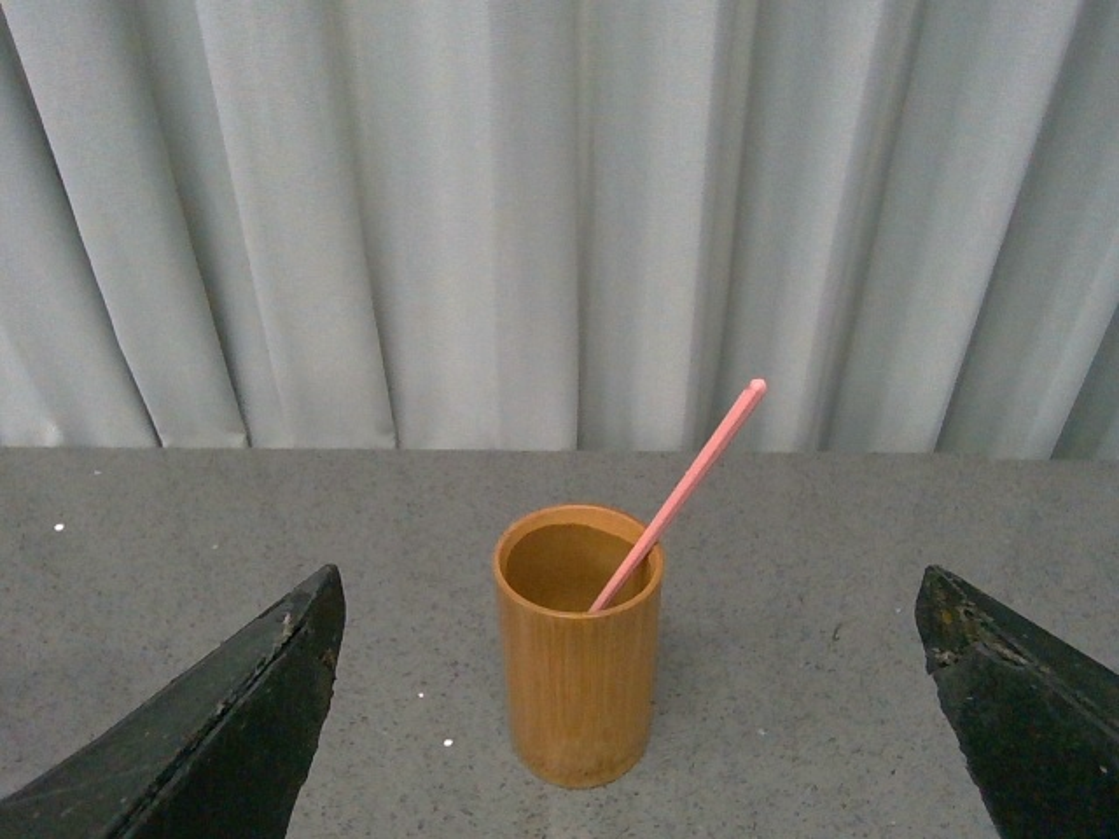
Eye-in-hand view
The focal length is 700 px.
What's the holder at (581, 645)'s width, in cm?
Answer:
approximately 7.4 cm
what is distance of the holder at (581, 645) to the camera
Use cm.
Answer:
approximately 31.2 cm
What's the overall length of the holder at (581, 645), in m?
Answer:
approximately 0.149 m
